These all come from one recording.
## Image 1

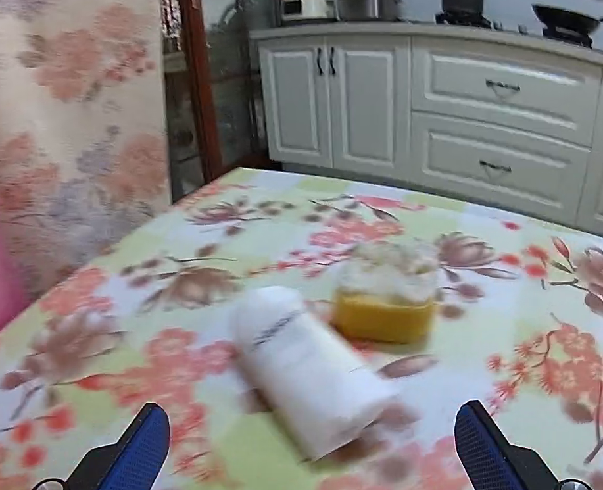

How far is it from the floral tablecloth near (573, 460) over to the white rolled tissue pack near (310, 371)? 0.127m.
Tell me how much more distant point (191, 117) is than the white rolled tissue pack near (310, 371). 1.746m.
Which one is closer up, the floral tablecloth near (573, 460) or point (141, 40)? The floral tablecloth near (573, 460).
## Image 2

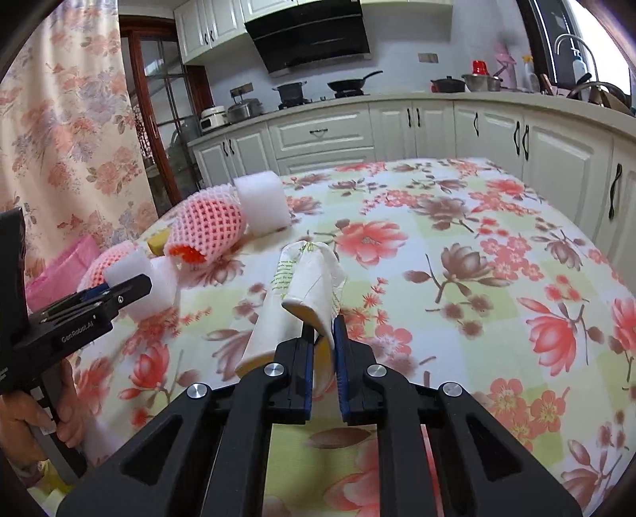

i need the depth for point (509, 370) 0.106m.
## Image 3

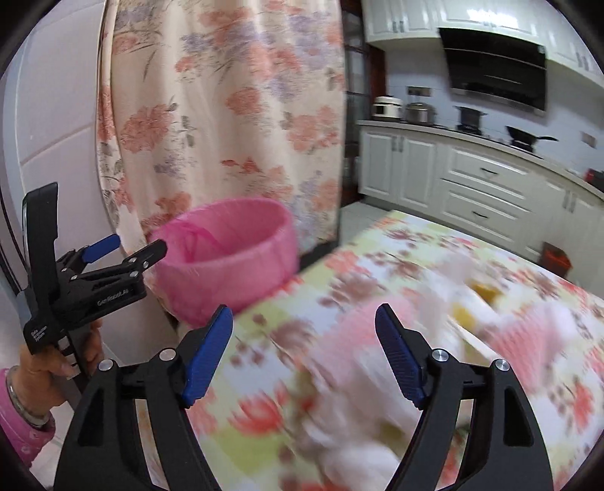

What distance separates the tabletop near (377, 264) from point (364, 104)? 2.255m.
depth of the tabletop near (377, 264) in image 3 0.361m.
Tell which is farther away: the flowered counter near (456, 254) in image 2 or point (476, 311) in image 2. The flowered counter near (456, 254) in image 2.
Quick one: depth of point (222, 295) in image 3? 0.281m.
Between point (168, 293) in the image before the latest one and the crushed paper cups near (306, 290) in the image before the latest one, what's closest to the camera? The crushed paper cups near (306, 290) in the image before the latest one.
